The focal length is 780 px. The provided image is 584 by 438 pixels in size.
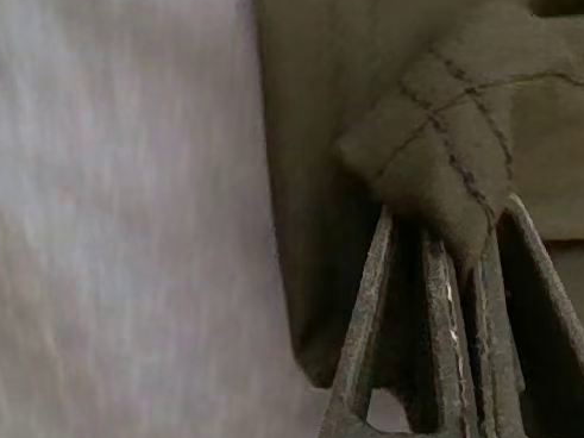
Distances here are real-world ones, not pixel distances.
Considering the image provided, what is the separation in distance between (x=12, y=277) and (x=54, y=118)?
0.029 meters

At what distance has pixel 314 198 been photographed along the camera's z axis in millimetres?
141

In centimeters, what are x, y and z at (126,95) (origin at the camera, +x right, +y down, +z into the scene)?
(-2.8, -2.1, 13.9)

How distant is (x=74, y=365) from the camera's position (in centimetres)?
14.5

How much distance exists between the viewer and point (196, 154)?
14.0 cm

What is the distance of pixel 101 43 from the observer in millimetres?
139

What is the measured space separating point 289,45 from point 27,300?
0.211 ft

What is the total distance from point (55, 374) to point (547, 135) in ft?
0.331

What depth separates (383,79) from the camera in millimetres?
141

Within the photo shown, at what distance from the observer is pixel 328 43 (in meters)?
0.140

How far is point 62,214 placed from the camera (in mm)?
139

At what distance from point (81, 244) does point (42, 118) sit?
23 mm

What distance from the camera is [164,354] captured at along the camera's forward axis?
143mm

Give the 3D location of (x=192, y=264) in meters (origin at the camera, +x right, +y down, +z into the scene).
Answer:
(-0.017, 0.008, 0.142)

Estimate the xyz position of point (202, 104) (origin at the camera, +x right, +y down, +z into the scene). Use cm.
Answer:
(-1.5, -2.0, 14.0)

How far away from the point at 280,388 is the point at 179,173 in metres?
0.043

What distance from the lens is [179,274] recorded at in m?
0.142
